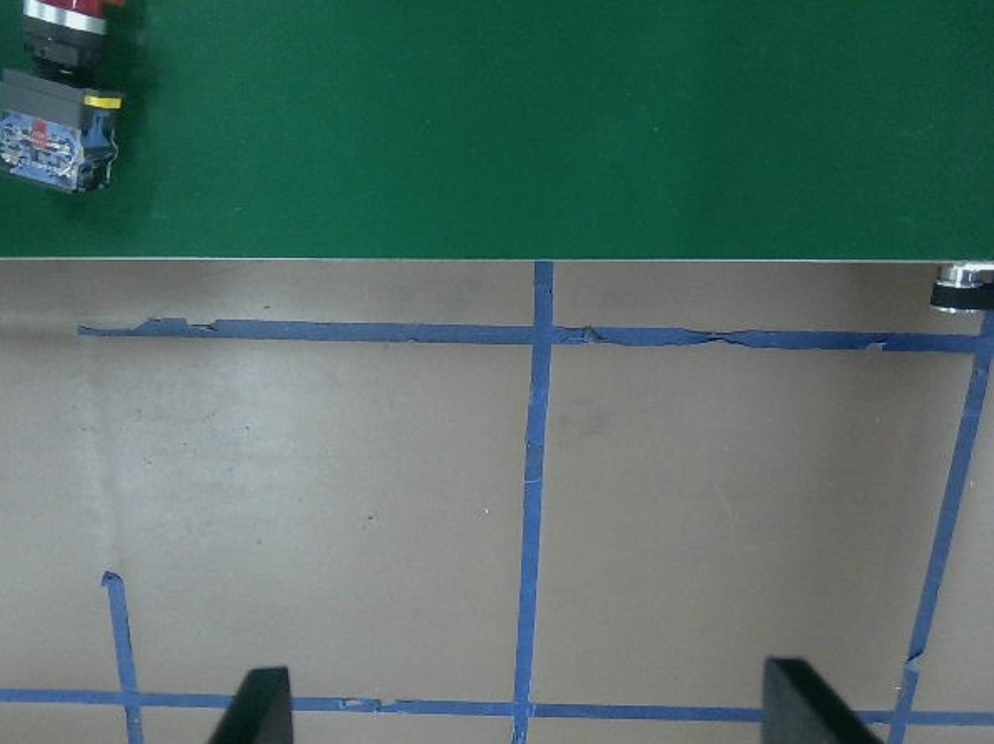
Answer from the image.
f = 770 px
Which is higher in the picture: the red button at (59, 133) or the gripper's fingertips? the red button at (59, 133)
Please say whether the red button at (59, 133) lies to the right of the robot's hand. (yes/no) no
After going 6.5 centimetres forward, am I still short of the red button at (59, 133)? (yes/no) yes
